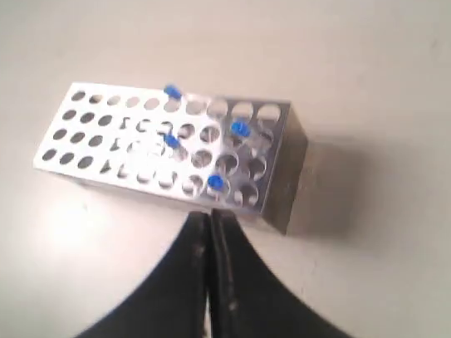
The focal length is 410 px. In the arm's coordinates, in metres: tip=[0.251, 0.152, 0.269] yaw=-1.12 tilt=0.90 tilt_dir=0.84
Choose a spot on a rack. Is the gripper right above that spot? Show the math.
Rack: pixel (88, 157)
Spot straight below the gripper: (348, 303)
Gap right in the picture ≈ -0.239 m
Gap up in the picture ≈ 0.144 m
Picture right, in the arm's axes = (cos(yaw), sin(yaw)) = (cos(-1.12), sin(-1.12)) = (0.436, -0.900)
Picture up, in the arm's axes = (-sin(yaw), cos(yaw)) = (0.900, 0.436)
Move = gap right × picture right + gap up × picture up = -0.239 × (0.436, -0.900) + 0.144 × (0.900, 0.436) = (0.025, 0.278) m
New position = tip + move = (0.251, 0.152) + (0.025, 0.278) = (0.276, 0.430) m
Distance to move = √(0.025² + 0.278²) = 0.279 m
Lined up (within 0.02 m)? 0.279 ≥ 0.02, so no
